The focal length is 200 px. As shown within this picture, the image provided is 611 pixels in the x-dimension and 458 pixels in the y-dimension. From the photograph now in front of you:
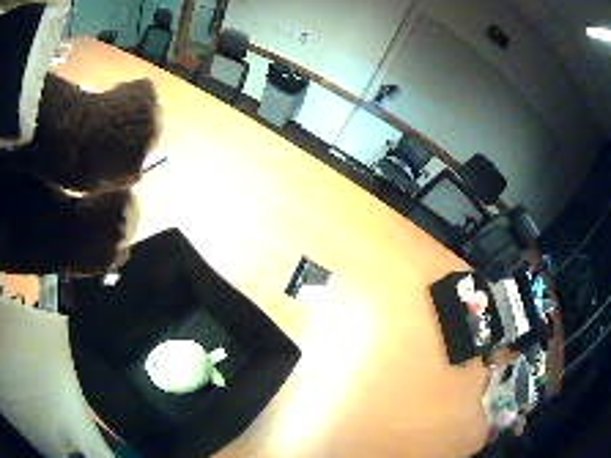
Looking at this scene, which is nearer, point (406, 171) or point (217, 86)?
point (217, 86)

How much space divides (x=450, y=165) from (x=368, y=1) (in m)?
2.288

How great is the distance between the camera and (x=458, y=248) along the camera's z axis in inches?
51.57

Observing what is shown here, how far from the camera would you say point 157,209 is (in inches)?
22.07

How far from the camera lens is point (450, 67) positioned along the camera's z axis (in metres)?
1.574

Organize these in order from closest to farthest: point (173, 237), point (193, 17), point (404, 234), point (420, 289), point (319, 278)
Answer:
point (173, 237) < point (319, 278) < point (420, 289) < point (404, 234) < point (193, 17)

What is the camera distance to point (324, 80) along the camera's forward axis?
84.82 inches

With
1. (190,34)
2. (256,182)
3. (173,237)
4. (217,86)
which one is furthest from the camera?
(190,34)

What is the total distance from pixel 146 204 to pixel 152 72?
1.217 m

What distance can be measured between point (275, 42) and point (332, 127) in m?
1.446

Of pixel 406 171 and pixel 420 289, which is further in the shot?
pixel 406 171

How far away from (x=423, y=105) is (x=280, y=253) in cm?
250.4

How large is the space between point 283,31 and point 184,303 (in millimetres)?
3016

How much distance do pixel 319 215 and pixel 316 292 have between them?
33.0cm

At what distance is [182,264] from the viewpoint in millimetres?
379

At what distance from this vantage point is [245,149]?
0.909 meters

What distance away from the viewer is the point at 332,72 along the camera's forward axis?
2075mm

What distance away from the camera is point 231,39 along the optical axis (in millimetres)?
955

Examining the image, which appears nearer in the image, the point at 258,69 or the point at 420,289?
the point at 420,289

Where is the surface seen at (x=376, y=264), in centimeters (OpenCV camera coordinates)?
(29.2, 15.5, 86.0)

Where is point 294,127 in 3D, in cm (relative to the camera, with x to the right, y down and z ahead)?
(-14.3, -145.2, 273.8)

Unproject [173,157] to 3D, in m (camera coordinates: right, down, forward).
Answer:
(-0.526, -0.258, 0.688)

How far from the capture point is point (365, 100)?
2.200 meters
